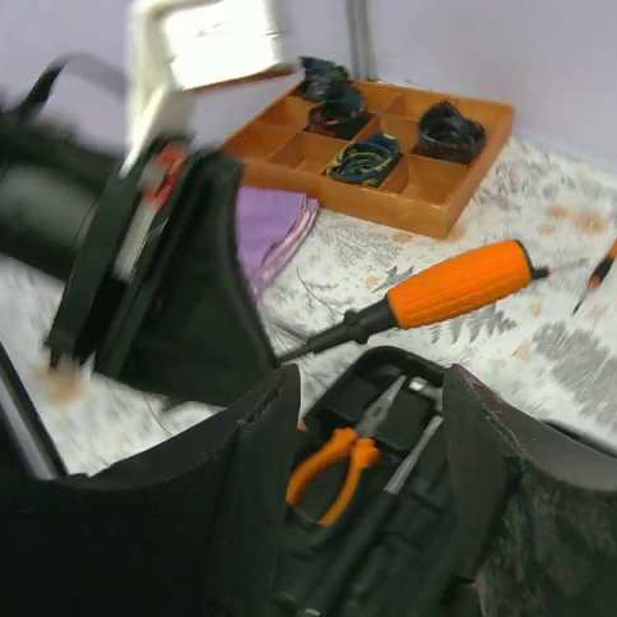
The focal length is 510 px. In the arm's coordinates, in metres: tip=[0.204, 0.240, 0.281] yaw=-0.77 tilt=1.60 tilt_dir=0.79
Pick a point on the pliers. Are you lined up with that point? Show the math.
Pliers: at (348, 442)
Where the gripper would land if it went straight down: (425, 584)
Offset right in the picture ~ -0.055 m
Offset up in the picture ~ 0.107 m
Picture right, in the arm's axes = (cos(yaw), sin(yaw)) = (cos(-0.77), sin(-0.77)) = (0.718, -0.696)
Picture up, in the arm's axes = (-sin(yaw), cos(yaw)) = (0.696, 0.718)
Move = offset right * picture right + offset up * picture up = -0.055 * (0.718, -0.696) + 0.107 * (0.696, 0.718) = (0.035, 0.115) m
New position = tip + move = (0.204, 0.240) + (0.035, 0.115) = (0.239, 0.355) m
Distance to move = sqrt(0.035**2 + 0.115**2) = 0.120 m
Lined up (within 0.02 m)? 0.120 >= 0.02, so no
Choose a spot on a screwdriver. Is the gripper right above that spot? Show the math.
Screwdriver: at (468, 282)
Where the gripper would land if it went straight down: (425, 584)
Offset right in the picture ~ 0.036 m
Offset up in the picture ~ 0.066 m
Picture right, in the arm's axes = (cos(yaw), sin(yaw)) = (cos(-0.77), sin(-0.77)) = (0.718, -0.696)
Picture up, in the arm's axes = (-sin(yaw), cos(yaw)) = (0.696, 0.718)
Move = offset right * picture right + offset up * picture up = 0.036 * (0.718, -0.696) + 0.066 * (0.696, 0.718) = (0.072, 0.022) m
New position = tip + move = (0.204, 0.240) + (0.072, 0.022) = (0.276, 0.262) m
Distance to move = sqrt(0.072**2 + 0.022**2) = 0.075 m
Lined up (within 0.02 m)? 0.075 >= 0.02, so no
